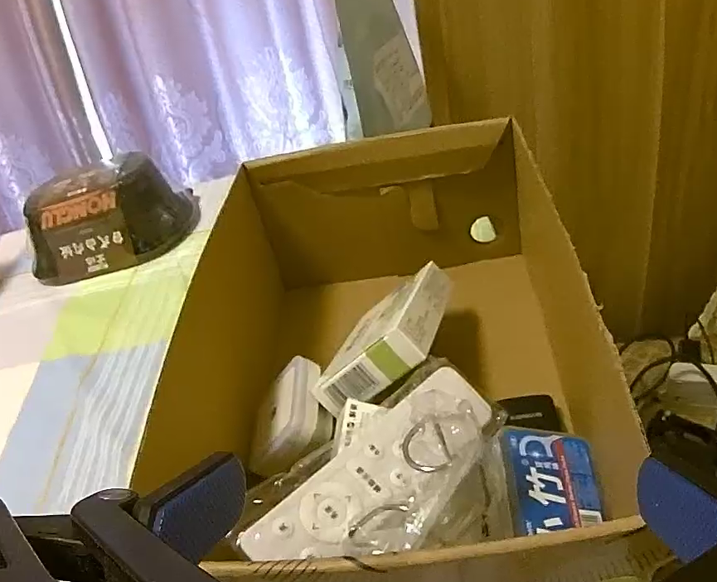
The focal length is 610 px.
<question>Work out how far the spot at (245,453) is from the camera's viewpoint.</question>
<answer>Approx. 37.2 cm</answer>
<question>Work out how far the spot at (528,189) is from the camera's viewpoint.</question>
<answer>Approx. 41.2 cm</answer>
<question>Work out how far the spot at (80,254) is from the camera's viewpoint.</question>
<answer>Approx. 62.2 cm</answer>
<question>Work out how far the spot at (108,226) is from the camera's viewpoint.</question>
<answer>Approx. 61.1 cm</answer>
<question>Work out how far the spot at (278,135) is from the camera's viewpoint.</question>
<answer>Approx. 158.8 cm</answer>
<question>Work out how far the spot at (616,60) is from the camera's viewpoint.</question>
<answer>Approx. 66.3 cm</answer>
